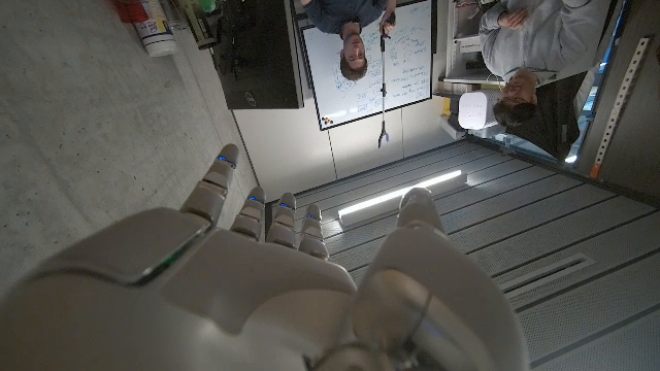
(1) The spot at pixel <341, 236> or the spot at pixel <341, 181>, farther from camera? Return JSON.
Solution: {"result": "spot at pixel <341, 181>"}
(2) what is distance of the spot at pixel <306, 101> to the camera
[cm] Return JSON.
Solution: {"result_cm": 232}
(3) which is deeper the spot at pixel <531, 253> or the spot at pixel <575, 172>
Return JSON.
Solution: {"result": "spot at pixel <575, 172>"}
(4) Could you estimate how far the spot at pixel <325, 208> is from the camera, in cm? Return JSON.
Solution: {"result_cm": 235}
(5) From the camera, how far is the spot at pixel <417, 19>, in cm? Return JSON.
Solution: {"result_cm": 197}
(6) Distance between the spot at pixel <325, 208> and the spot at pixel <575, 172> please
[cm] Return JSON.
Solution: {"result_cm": 214}
